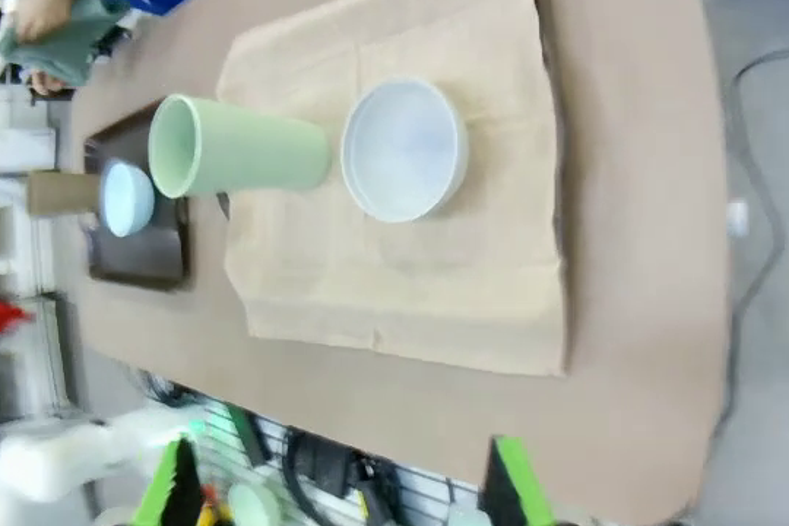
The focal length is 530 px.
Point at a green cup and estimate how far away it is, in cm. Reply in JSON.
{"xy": [209, 146], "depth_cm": 40.1}
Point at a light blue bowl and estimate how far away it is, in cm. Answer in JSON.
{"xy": [126, 183], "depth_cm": 73.7}
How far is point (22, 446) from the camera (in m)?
0.88
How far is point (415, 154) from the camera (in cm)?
44.0
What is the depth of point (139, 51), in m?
0.79
